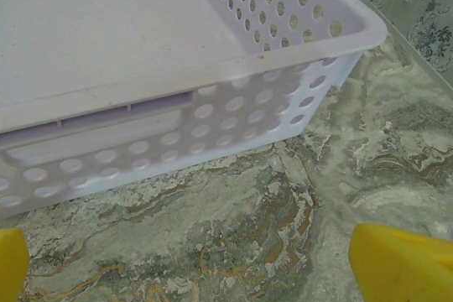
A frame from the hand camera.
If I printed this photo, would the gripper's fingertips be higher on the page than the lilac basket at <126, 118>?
No.
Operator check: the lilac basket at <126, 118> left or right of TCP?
Going by the photo, left.
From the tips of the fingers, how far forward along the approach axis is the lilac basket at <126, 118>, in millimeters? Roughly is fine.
Roughly 36 mm.
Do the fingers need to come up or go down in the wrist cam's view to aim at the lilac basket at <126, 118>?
Camera frame says up.
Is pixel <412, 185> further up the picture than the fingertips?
Yes.
